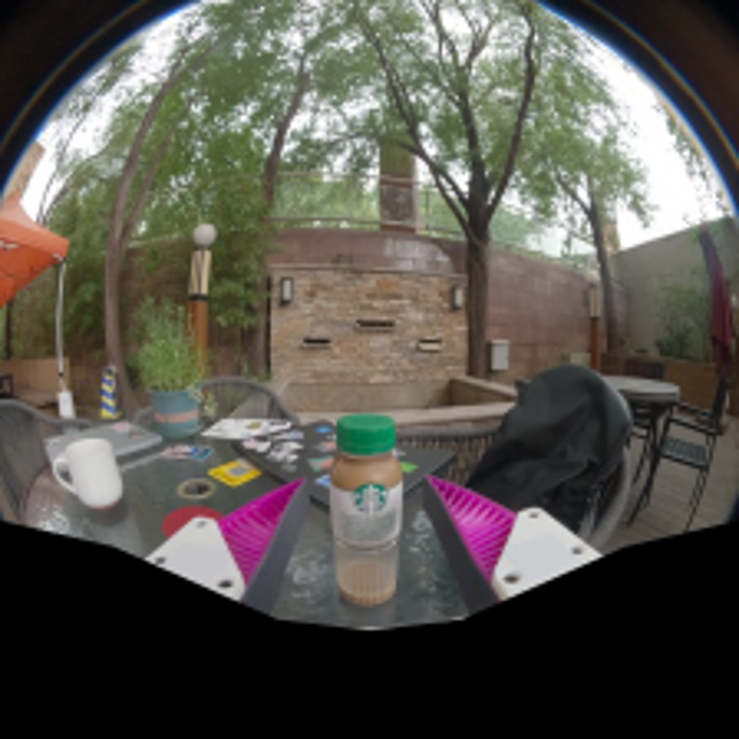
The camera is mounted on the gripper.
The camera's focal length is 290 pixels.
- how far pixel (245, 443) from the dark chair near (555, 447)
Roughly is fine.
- About 58 cm.
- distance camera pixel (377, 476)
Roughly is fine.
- About 18 cm.
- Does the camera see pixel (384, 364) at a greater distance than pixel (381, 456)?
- Yep.
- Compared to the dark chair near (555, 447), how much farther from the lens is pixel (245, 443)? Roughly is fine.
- About 11 cm.
